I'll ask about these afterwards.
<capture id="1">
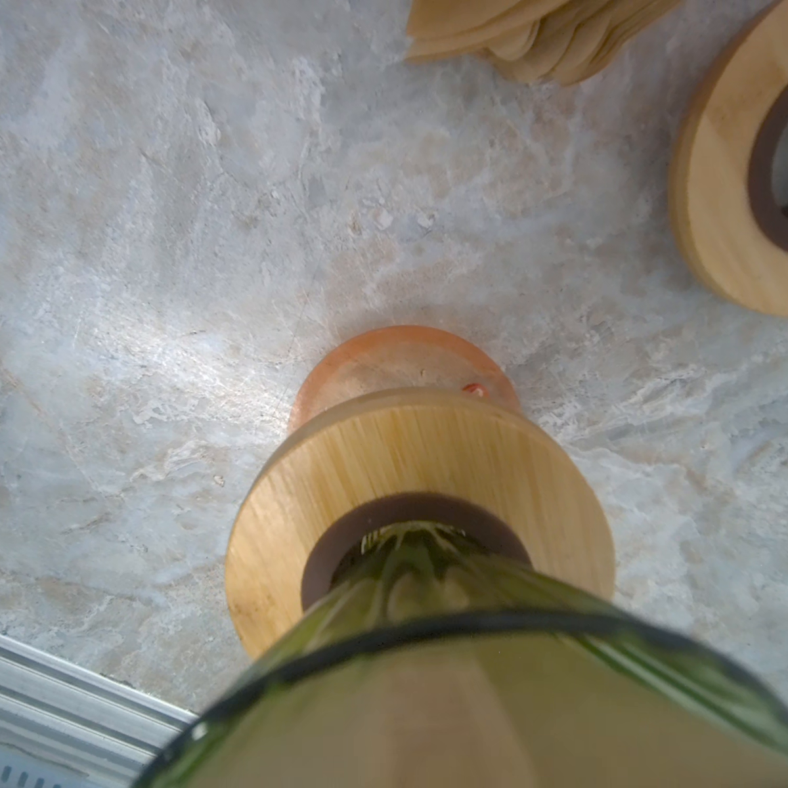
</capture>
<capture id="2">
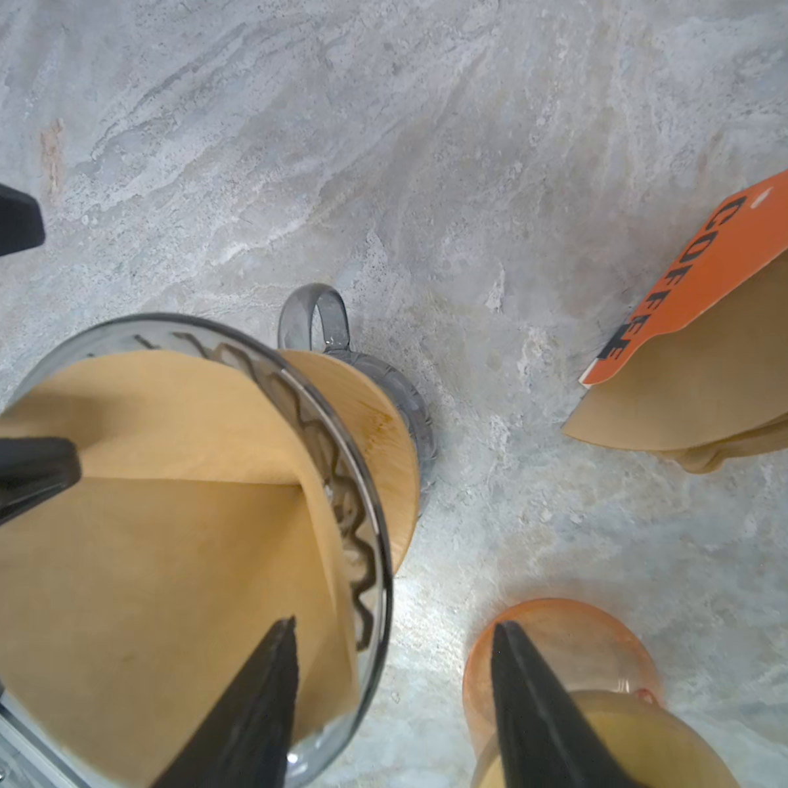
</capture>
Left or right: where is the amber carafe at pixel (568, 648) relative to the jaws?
right
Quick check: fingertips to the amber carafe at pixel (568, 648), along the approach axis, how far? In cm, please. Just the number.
9.6
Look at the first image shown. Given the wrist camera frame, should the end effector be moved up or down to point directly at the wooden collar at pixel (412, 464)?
up
